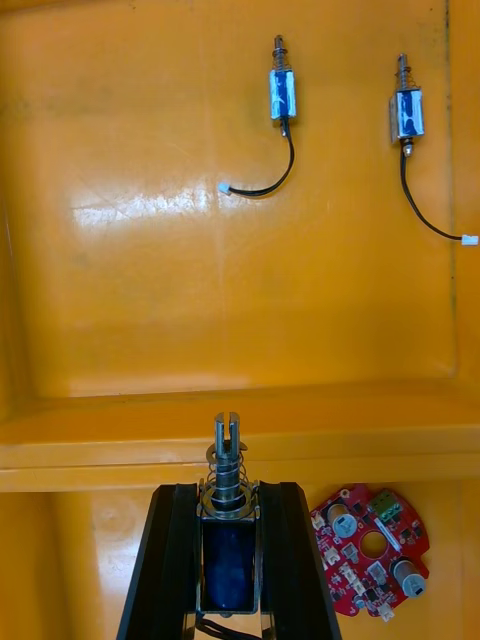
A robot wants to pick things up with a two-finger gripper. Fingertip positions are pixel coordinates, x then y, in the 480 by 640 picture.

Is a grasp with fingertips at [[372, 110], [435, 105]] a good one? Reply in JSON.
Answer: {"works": true}

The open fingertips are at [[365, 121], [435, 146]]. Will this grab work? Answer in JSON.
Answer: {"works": true}

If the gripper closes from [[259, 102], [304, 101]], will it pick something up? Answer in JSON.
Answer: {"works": true}

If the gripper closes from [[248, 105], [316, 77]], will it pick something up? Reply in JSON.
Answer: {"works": true}

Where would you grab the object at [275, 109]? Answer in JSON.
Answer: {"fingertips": [[253, 91], [310, 88]]}

